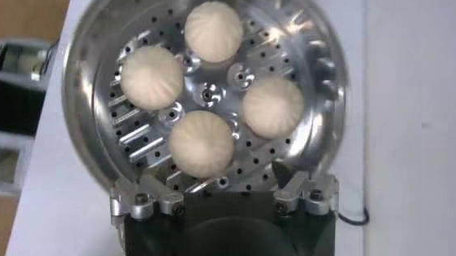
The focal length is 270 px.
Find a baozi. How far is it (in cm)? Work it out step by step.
Position in the image: (213, 31)
Endpoints: (192, 10), (235, 53)
Apparent span = √((235 - 192)² + (53 - 10)²) = 61 px
Actual span ≈ 7.3 cm
Depth = focal length × actual span / apparent span = 270 × 7.3 / 61 = 32.3 cm
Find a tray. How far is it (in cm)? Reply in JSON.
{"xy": [206, 95], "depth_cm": 34.6}
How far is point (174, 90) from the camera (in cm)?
31.9
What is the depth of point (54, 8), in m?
1.211
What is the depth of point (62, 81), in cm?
26.7
